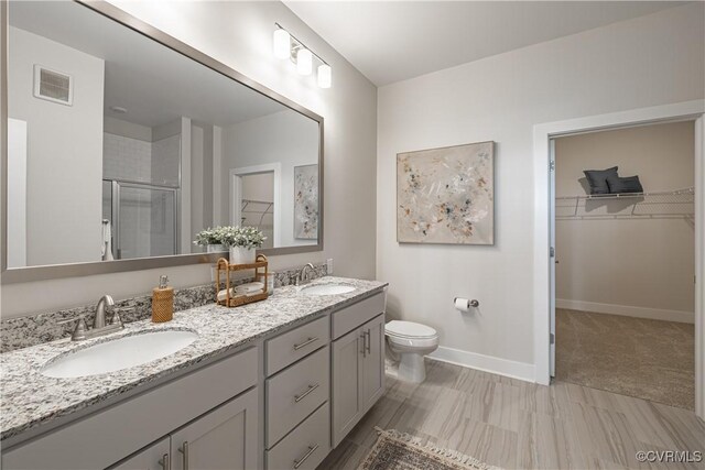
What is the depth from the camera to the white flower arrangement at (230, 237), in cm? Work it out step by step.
Edges: (195, 236), (267, 237)
Physical size across the view: about 37.0 cm
Size in the image = sqrt((267 - 195)^2 + (237 - 236)^2) = 72 px
Focal length: about 300 px
Depth = focal length * physical size / size in the image = 300 * 37.0 / 72 = 154.2 cm
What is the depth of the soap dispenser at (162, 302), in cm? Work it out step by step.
Edges: (163, 275), (162, 322)
Physical size across the view: about 19.0 cm
Size in the image = sqrt((163 - 162)^2 + (322 - 275)^2) = 47 px
Depth = focal length * physical size / size in the image = 300 * 19.0 / 47 = 121.3 cm
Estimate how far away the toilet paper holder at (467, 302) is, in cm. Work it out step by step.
Edges: (453, 302), (479, 305)
Physical size across the view: about 22.5 cm
Size in the image = sqrt((479 - 453)^2 + (305 - 302)^2) = 26 px
Depth = focal length * physical size / size in the image = 300 * 22.5 / 26 = 259.6 cm
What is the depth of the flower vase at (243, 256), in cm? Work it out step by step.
Edges: (229, 255), (256, 255)
Physical size across the view: about 13.8 cm
Size in the image = 256 - 229 = 27 px
Depth = focal length * physical size / size in the image = 300 * 13.8 / 27 = 153.3 cm
